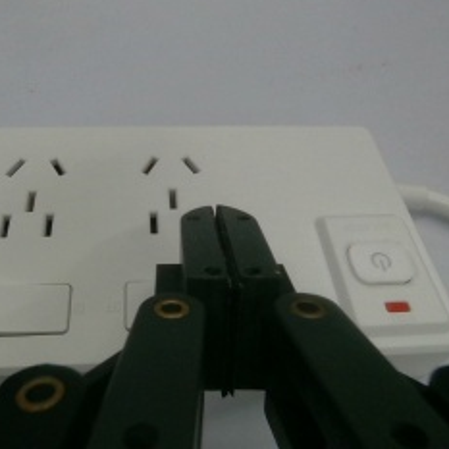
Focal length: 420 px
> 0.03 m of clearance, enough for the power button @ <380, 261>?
yes
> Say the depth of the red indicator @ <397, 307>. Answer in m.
about 0.112 m
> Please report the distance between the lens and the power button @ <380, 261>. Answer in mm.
about 121 mm
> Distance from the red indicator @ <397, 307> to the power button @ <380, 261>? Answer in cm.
about 1.4 cm
